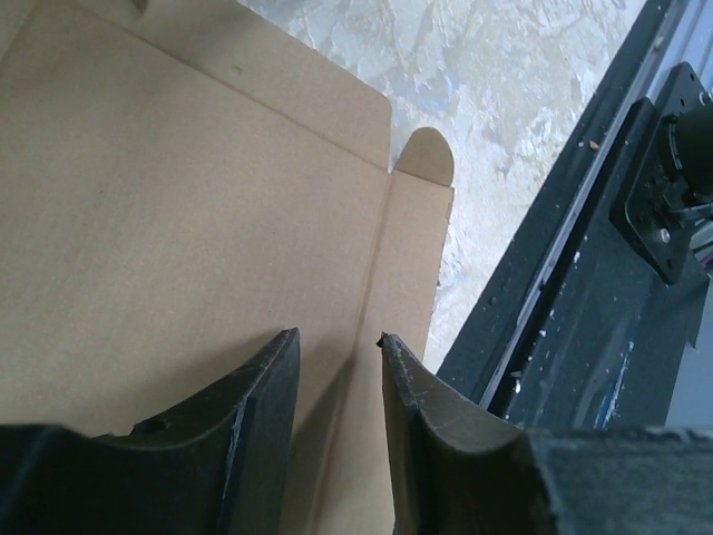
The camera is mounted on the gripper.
Prompt: Tell me how far into the scene the black rail at (579, 313) sits, measured from the camera.
Response: Roughly 9.4 inches.

Prompt: what is distance of the flat cardboard at (202, 201) to the camera
Response: Roughly 5.7 inches.

Prompt: What is the depth value of the surface at (574, 369)?
Response: Roughly 8.9 inches.

Prompt: Estimate the camera's range to the surface at (373, 210).
Response: Roughly 7.1 inches.

Prompt: How far does the surface at (172, 83) lie from the point of view of this shot?
Response: Roughly 5.7 inches.

Prompt: i need the depth for the surface at (565, 344)
Response: Roughly 9.0 inches.

